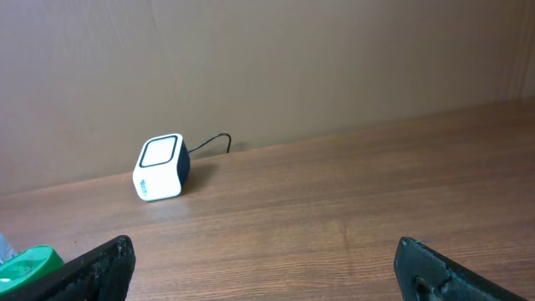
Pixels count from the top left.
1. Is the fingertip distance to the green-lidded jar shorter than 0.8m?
Yes
